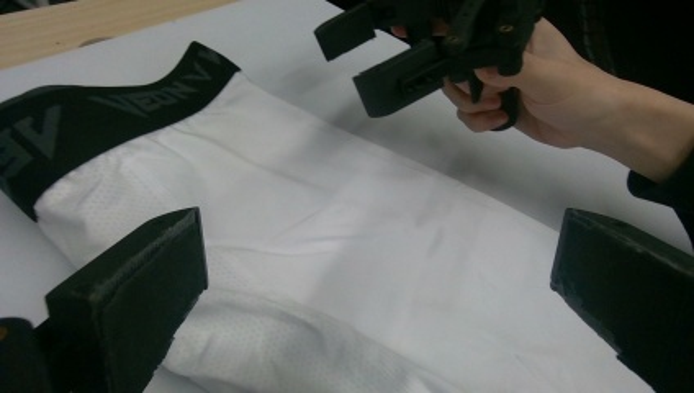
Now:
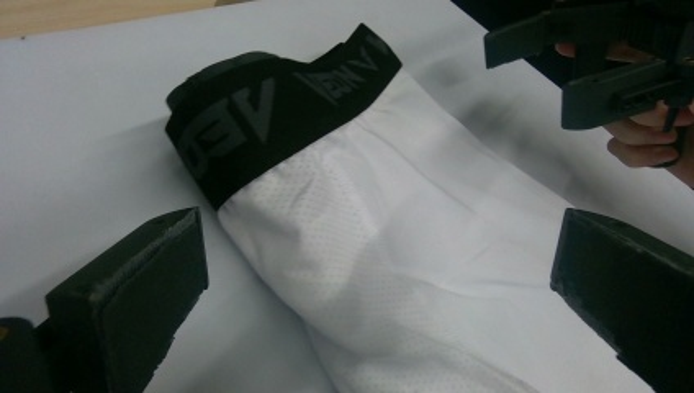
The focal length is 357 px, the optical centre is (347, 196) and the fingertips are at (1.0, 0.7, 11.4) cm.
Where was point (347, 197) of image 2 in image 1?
[150, 190]
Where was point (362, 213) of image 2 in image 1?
[167, 201]
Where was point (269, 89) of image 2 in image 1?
[54, 114]
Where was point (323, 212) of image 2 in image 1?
[114, 204]
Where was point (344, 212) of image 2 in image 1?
[145, 202]
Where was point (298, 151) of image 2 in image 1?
[89, 160]
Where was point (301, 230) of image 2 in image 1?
[86, 220]
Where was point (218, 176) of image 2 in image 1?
[17, 191]
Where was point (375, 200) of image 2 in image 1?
[190, 189]
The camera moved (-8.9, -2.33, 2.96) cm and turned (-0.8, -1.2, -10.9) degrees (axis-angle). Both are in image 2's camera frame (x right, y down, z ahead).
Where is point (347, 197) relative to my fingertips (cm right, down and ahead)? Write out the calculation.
In image 1: (150, 190)
Lens distortion: small
Without the rotation = (150, 190) rotated by (0.8, 1.2, 10.9) degrees = (164, 149)
Shift in x = 164 - 347 = -183 px
Pixels from centre = 164 - 347 = -183 px
Depth = (focal length * move right - pixels from centre * move ahead) / shift = (357 * (-8.9) - (-183) * 2.96) / (-183) = (-3177.3 - (-541.68)) / (-183) = -2635.62 / (-183) = 14.4 cm
Right of the camera = (x - centre x) * depth / focal length = (347 - 347) * 14.4 / 357 = 0.0 cm
Down from the camera = (y - centre y) * depth / focal length = (197 - 196) * 14.4 / 357 = 0.0 cm
From the fingertips = (right, down, depth) - fingertips = (0.0, 0.0, 14.4) - (1.0, 0.7, 11.4) = (-1.0, -0.7, 3.0) cm
Between the fingers? no
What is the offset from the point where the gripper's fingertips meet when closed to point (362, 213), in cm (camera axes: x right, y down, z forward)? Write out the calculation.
In image 1: (167, 201)
Lens distortion: small
Without the rotation = (167, 201) rotated by (0.8, 1.2, 10.9) degrees = (179, 163)
Shift in x = 179 - 362 = -183 px
Pixels from centre = 179 - 347 = -168 px
Depth = (focal length * move right - pixels from centre * move ahead) / shift = (357 * (-8.9) - (-168) * 2.96) / (-183) = (-3177.3 - (-497.28)) / (-183) = -2680.02 / (-183) = 14.6 cm
Right of the camera = (x - centre x) * depth / focal length = (362 - 347) * 14.6 / 357 = 0.6 cm
Down from the camera = (y - centre y) * depth / focal length = (213 - 196) * 14.6 / 357 = 0.7 cm
From the fingertips = (right, down, depth) - fingertips = (0.6, 0.7, 14.6) - (1.0, 0.7, 11.4) = (-0.4, 0.0, 3.2) cm
Between the fingers? no
